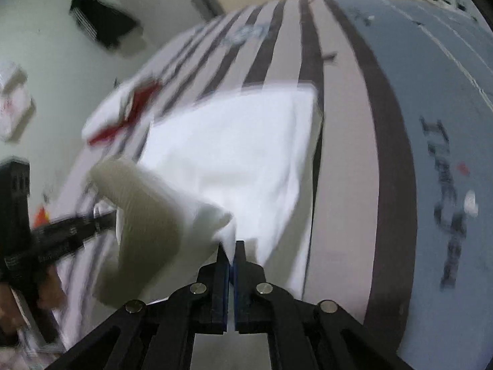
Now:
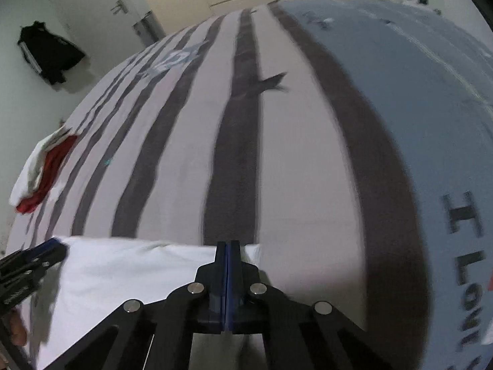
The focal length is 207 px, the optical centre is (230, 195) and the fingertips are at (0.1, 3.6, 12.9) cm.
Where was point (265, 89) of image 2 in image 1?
[325, 63]
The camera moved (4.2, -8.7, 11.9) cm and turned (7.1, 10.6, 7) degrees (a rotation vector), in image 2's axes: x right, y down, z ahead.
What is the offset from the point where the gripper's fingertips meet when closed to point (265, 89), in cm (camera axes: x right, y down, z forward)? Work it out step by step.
Same point in image 1: (325, 63)
Lens distortion: too large to triangulate
Estimated depth ~ 20.1 cm
Right of the camera ~ 3.7 cm
Down from the camera ~ -11.4 cm
From the fingertips = (right, down, depth) - fingertips = (3.7, -11.4, 20.1) - (0.1, 3.6, 12.9) = (3.6, -15.0, 7.2) cm
Between the fingers? no
